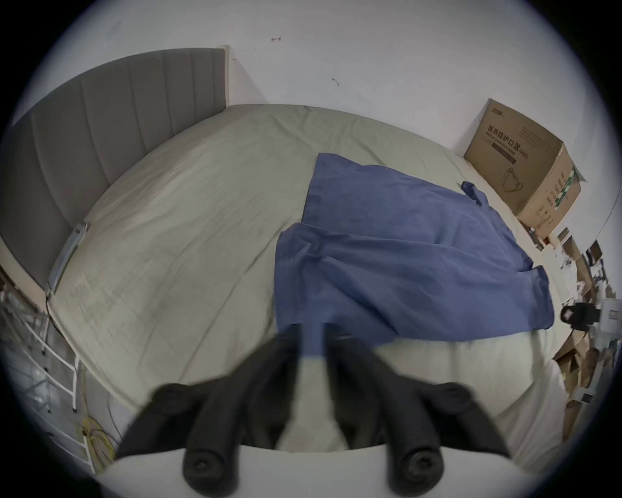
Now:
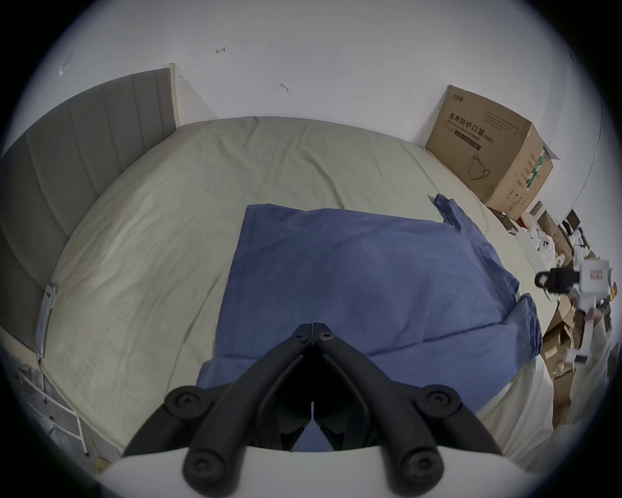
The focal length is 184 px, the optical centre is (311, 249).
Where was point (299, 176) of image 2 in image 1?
[356, 157]
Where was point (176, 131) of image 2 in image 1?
[226, 109]
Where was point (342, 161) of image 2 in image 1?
[392, 153]
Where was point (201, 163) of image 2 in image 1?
[260, 134]
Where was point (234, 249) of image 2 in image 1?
[303, 202]
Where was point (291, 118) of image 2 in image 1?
[340, 111]
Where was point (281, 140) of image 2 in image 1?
[334, 128]
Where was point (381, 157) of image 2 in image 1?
[425, 156]
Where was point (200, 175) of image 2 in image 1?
[261, 143]
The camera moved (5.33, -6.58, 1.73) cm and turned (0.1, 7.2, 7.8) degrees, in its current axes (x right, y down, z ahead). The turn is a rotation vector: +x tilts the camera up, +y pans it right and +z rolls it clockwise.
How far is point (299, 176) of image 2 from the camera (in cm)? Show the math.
Match in image 1: (356, 157)
Lens distortion: too large to triangulate
Depth by eye ≈ 38.9 cm
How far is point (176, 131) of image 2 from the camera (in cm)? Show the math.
Match in image 1: (226, 109)
Lens distortion: too large to triangulate
Depth by eye ≈ 61.9 cm
